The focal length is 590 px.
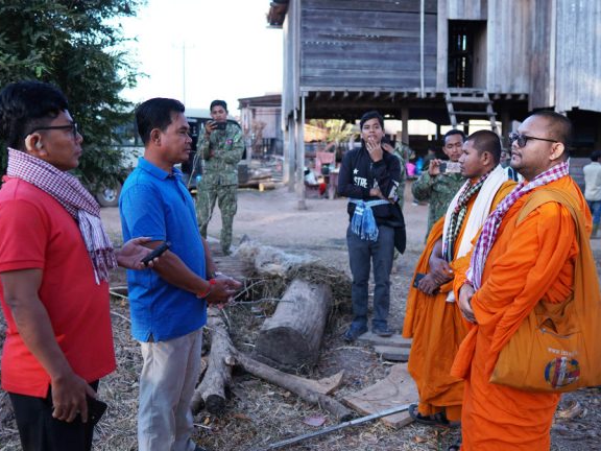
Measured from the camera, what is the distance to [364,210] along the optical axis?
5.12 m

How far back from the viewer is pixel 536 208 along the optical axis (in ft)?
8.06

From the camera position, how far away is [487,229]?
2.76m

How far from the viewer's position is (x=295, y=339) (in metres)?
4.46

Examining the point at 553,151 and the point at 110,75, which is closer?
the point at 553,151

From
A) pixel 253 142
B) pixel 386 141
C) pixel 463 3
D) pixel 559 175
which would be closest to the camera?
pixel 559 175

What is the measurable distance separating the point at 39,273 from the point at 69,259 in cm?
14

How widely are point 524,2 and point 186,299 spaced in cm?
1472

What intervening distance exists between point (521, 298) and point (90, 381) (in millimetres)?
1736

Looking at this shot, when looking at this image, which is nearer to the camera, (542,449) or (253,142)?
(542,449)

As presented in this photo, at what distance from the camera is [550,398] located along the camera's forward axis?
2627 millimetres

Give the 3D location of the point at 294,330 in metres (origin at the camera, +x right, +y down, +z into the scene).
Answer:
(-0.04, 0.79, 4.44)

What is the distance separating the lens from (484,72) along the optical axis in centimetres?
1536

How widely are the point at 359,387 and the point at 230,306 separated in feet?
5.97

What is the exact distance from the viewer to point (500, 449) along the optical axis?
2580 millimetres

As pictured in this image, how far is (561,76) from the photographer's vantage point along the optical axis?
1354 cm

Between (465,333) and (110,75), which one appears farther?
(110,75)

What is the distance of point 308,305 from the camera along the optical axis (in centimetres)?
500

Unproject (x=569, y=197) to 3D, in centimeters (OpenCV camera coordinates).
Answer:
(114, -12, 250)

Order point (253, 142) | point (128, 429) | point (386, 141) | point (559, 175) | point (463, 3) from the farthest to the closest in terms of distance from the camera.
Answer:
point (253, 142) > point (463, 3) > point (386, 141) > point (128, 429) > point (559, 175)

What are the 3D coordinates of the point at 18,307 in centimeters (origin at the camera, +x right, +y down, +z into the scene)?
(-89, 26, 185)

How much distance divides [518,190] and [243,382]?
2.50 meters

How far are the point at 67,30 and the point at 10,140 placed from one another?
368 centimetres
